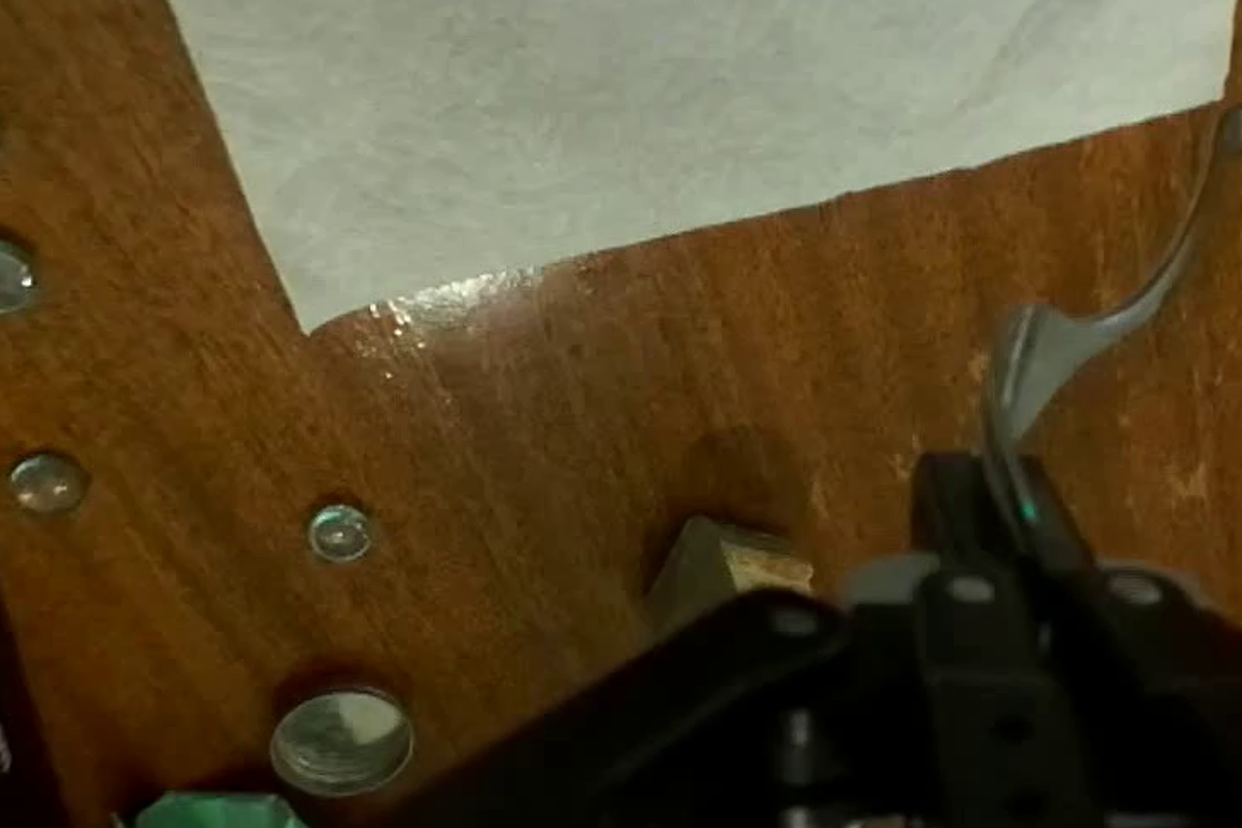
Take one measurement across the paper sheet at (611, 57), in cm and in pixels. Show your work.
Physical size ≈ 28.6 cm
Opposite edges: (193, 57), (1227, 57)
Size in the image = 1227 - 193 = 1034 px
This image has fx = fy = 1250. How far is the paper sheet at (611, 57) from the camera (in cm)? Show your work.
Distance = focal length × physical size / size in the image = 1250 × 28.6 / 1034 = 34.6 cm
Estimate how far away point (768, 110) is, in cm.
34.6
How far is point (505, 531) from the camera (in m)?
0.388
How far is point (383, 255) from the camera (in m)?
0.337
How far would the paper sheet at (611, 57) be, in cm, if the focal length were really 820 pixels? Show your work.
Distance = focal length × physical size / size in the image = 820 × 28.6 / 1034 = 22.7 cm
